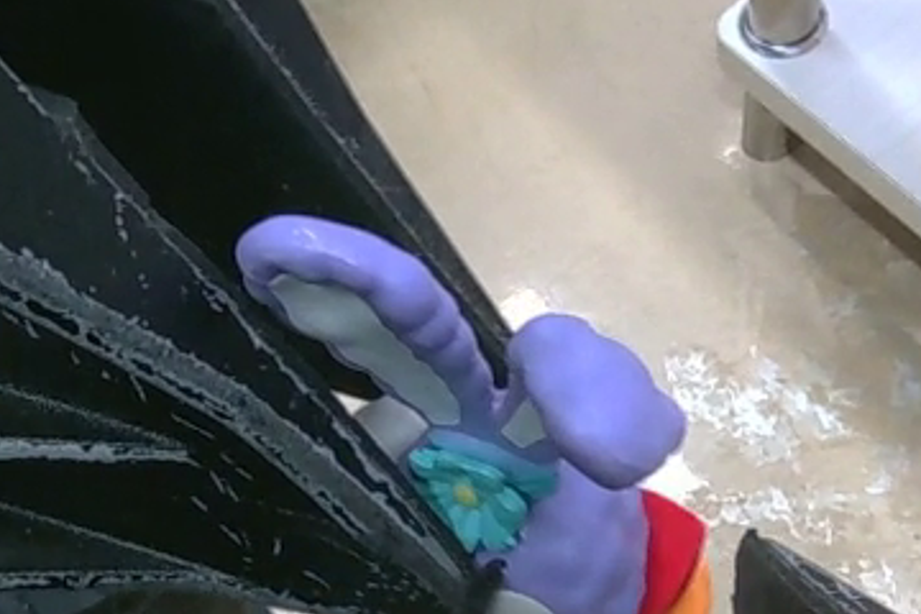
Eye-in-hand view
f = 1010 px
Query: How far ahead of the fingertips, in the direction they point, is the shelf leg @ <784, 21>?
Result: Estimated 24.4 centimeters.
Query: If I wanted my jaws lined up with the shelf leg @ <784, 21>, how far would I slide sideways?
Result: For the shelf leg @ <784, 21>: 10.0 centimeters right.
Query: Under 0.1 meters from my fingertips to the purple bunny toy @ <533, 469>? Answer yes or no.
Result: Yes.
